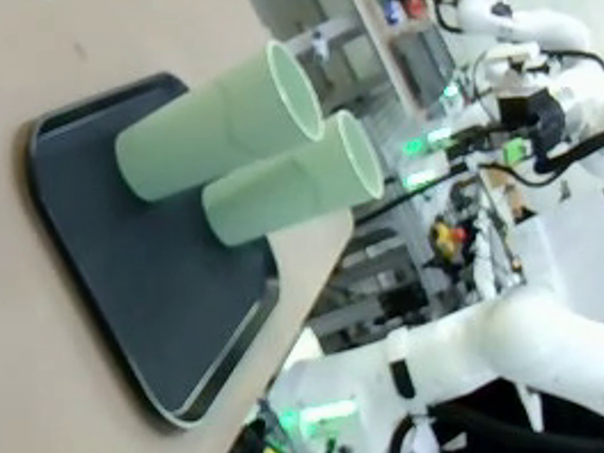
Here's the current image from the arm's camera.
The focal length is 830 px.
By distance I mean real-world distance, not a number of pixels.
| distance from the spot at pixel (x=351, y=401) to the spot at pixel (x=184, y=442) | 0.54 metres |
| distance from the spot at pixel (x=220, y=227) to the spot at pixel (x=346, y=126) | 0.16 metres |
| distance from the spot at pixel (x=344, y=390) to the spot at pixel (x=417, y=88) | 1.53 metres |
| depth reading for the spot at pixel (x=346, y=126) | 0.80 metres |
